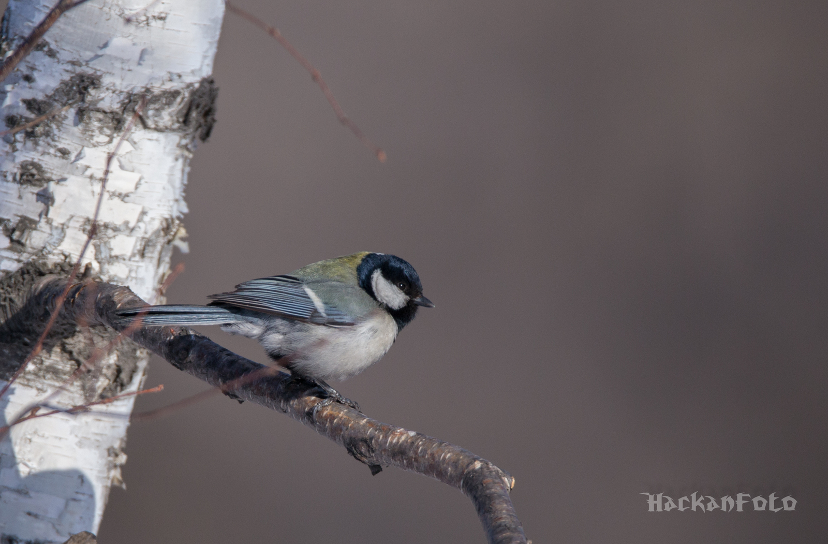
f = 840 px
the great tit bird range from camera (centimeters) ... 35.8
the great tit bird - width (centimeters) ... 5.9
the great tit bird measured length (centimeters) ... 13.2
